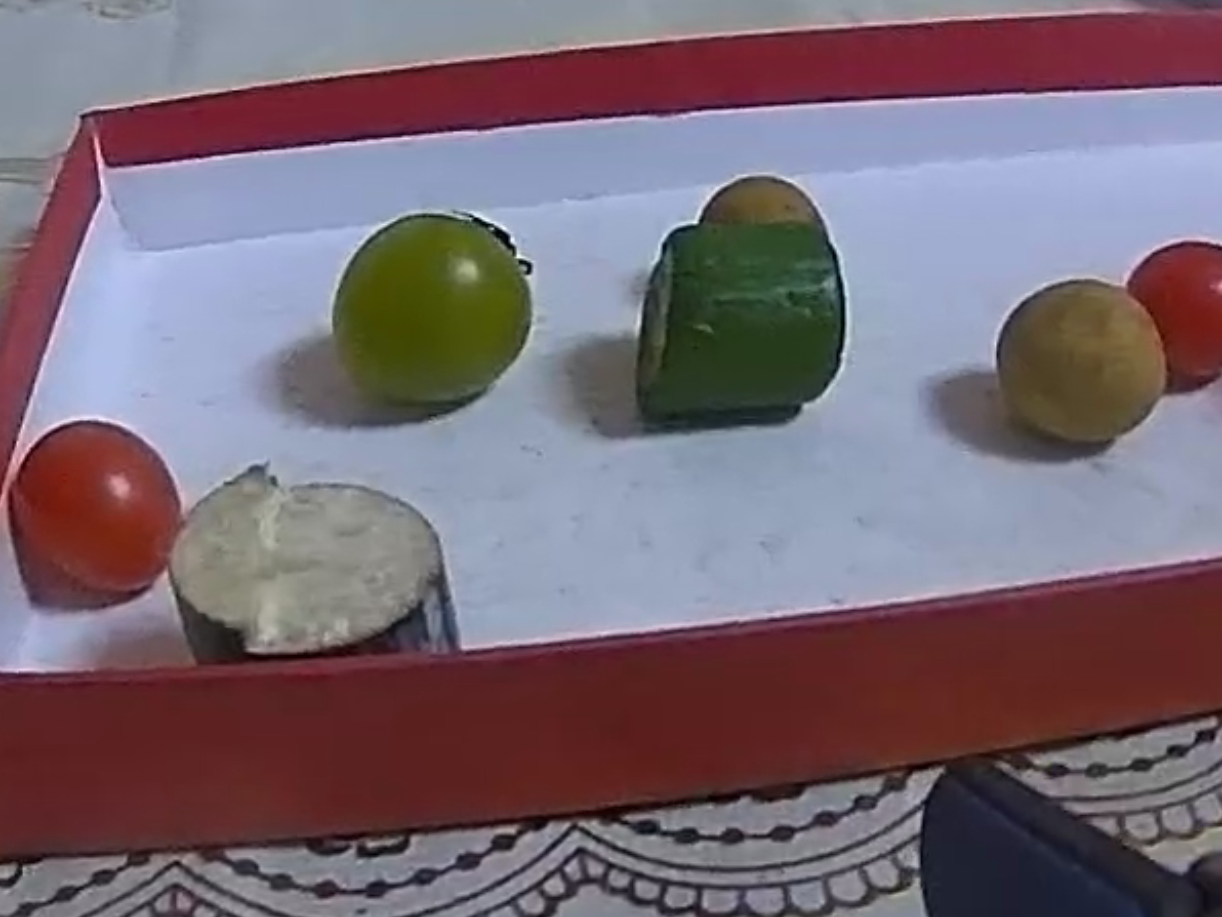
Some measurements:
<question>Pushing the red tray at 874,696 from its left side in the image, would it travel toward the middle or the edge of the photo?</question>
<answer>the edge</answer>
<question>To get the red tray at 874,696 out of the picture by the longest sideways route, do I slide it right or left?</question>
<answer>left</answer>
